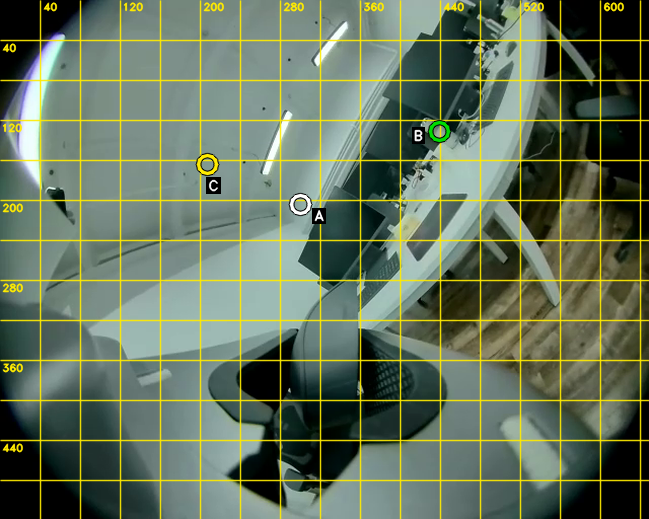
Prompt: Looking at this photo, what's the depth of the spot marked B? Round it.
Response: 0.5 m

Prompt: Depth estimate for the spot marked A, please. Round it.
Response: 3.9 m

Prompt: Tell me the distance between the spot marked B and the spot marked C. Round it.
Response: 3.1 m

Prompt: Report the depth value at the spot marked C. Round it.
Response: 2.0 m

